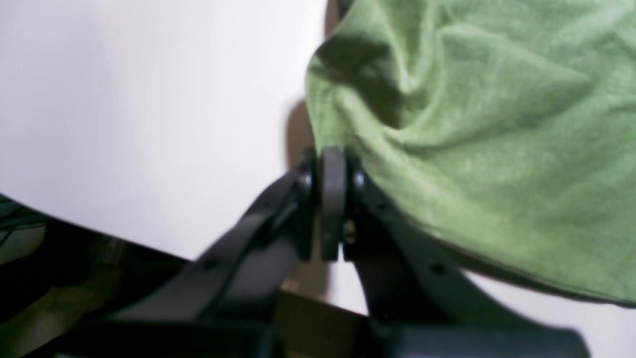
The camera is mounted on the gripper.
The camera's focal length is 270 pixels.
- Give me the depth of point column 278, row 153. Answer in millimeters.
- 158 millimeters
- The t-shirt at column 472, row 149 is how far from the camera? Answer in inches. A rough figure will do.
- 6 inches
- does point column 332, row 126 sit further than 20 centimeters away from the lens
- No
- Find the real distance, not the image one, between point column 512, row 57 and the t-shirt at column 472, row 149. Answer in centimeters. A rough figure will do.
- 6 centimeters
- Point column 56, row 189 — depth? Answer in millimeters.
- 156 millimeters
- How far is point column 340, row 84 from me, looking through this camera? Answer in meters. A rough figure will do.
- 0.14 meters
